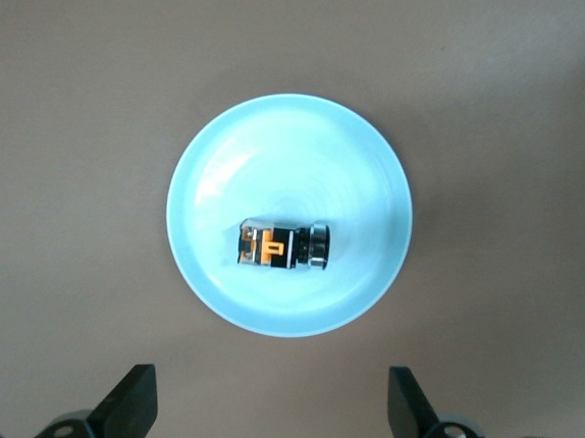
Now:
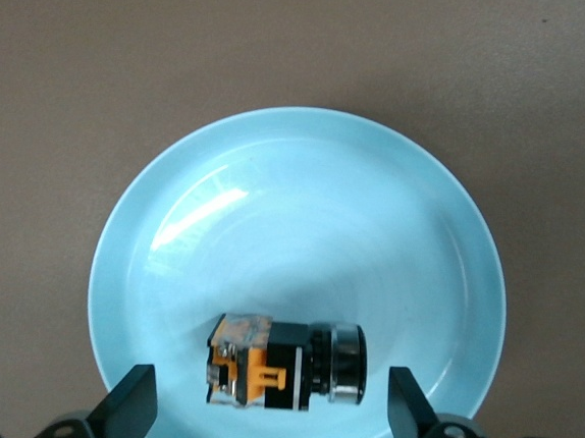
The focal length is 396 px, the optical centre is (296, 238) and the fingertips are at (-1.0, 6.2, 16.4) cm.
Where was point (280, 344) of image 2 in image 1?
[281, 228]
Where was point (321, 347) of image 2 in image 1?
[304, 235]
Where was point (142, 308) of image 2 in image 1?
[196, 214]
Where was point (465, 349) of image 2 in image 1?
[388, 249]
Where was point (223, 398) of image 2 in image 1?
[247, 261]
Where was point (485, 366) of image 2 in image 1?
[397, 256]
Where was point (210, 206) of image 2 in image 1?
[240, 152]
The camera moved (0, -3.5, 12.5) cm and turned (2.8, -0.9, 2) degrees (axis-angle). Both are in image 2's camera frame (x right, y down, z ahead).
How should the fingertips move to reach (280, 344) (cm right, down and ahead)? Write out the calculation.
Match in image 1: (281, 228)
Lens distortion: small
Without the rotation = (281, 228) rotated by (-2.8, 0.9, -2) degrees = (287, 248)
Disparity in y = 248 - 344 = -96 px
Pixels from centre = 248 - 238 = 10 px
Depth = (focal length * move down - pixels from centre * move ahead) / disparity = (396 * (-3.5) - 10 * 12.5) / (-96) = (-1386 - 125) / (-96) = -1511 / (-96) = 15.7 cm
Right of the camera = (x - centre x) * depth / focal length = (280 - 296) * 15.7 / 396 = -0.6 cm
Down from the camera = (y - centre y) * depth / focal length = (344 - 238) * 15.7 / 396 = 4.2 cm
From the fingertips = (right, down, depth) - fingertips = (-0.6, 4.2, 15.7) - (-1.0, 6.2, 16.4) = (0.4, -2.0, -0.7) cm
Between the fingers? no
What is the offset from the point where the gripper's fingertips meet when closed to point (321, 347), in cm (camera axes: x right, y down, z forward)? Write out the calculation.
Match in image 1: (304, 235)
Lens distortion: small
Without the rotation = (304, 235) rotated by (-2.8, 0.9, -2) degrees = (310, 254)
Disparity in y = 254 - 347 = -93 px
Pixels from centre = 254 - 238 = 16 px
Depth = (focal length * move down - pixels from centre * move ahead) / disparity = (396 * (-3.5) - 16 * 12.5) / (-93) = (-1386 - 200) / (-93) = -1586 / (-93) = 17.1 cm
Right of the camera = (x - centre x) * depth / focal length = (321 - 296) * 17.1 / 396 = 1.1 cm
Down from the camera = (y - centre y) * depth / focal length = (347 - 238) * 17.1 / 396 = 4.7 cm
From the fingertips = (right, down, depth) - fingertips = (1.1, 4.7, 17.1) - (-1.0, 6.2, 16.4) = (2.1, -1.5, 0.7) cm
Between the fingers? maybe
